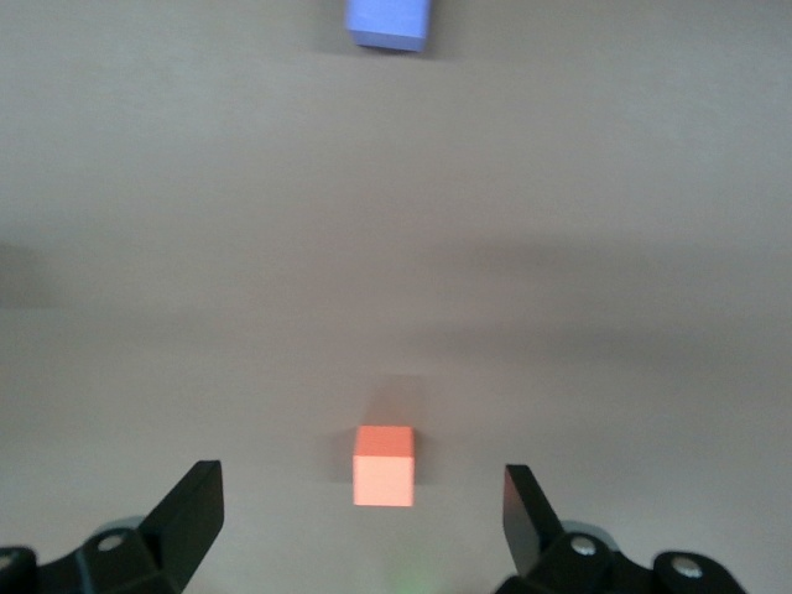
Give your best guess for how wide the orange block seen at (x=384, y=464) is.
64 millimetres

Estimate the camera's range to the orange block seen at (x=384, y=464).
501 millimetres

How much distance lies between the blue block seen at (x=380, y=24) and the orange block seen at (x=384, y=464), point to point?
410 millimetres

